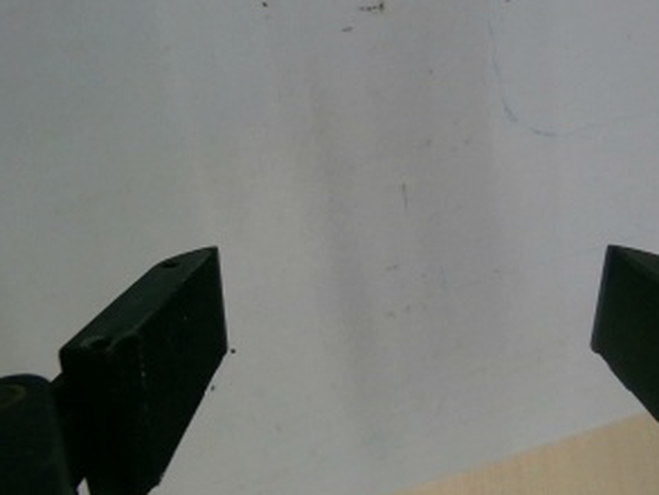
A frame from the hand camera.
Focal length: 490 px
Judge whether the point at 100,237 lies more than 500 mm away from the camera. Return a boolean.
false

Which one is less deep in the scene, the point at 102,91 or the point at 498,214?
the point at 102,91

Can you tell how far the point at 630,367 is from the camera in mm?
about 88 mm

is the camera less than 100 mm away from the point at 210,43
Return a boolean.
false

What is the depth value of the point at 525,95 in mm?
about 262 mm

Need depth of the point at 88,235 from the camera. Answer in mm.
about 250 mm

